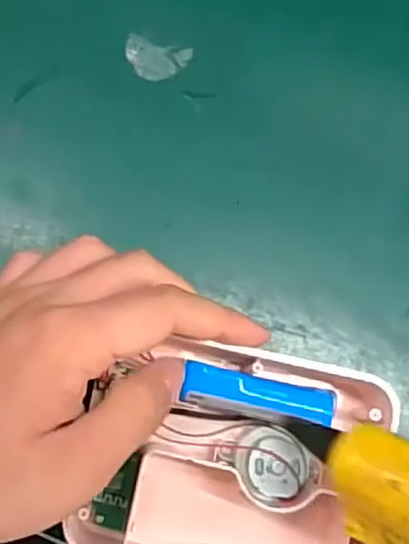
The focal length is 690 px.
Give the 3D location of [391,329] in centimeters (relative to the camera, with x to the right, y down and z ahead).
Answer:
(9.0, 2.7, 35.0)

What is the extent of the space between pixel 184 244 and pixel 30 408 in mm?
130

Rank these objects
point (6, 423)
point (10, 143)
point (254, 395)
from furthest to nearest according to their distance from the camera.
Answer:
point (10, 143)
point (254, 395)
point (6, 423)

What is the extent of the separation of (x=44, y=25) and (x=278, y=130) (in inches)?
5.30

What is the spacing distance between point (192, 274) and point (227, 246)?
0.022 meters

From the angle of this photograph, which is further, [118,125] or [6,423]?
[118,125]

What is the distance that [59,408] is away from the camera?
254 mm

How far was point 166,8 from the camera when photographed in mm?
363

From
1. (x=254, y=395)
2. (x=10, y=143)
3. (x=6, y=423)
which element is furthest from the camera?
(x=10, y=143)

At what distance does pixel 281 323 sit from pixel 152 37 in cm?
16.2

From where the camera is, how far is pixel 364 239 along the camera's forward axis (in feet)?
1.167

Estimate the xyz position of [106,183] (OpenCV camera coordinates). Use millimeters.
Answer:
(-51, -45, 348)

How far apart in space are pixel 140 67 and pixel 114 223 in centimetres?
8.4

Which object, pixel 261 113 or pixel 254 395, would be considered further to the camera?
pixel 261 113

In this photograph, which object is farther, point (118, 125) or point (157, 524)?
point (118, 125)

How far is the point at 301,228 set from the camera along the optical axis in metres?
0.354

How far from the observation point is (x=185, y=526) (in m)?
0.323

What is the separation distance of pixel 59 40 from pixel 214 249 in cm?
13.7

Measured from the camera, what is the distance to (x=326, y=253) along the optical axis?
353 millimetres

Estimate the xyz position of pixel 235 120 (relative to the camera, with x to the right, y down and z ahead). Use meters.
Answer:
(0.015, -0.078, 0.357)

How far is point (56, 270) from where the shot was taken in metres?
0.298

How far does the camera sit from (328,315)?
0.348 metres

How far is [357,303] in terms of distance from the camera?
35.0 centimetres
